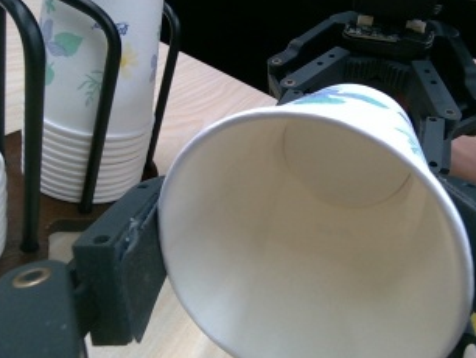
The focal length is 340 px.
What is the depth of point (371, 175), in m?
0.120
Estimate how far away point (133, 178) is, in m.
0.228
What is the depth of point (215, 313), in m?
0.086
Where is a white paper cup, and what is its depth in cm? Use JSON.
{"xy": [313, 238], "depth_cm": 11.2}
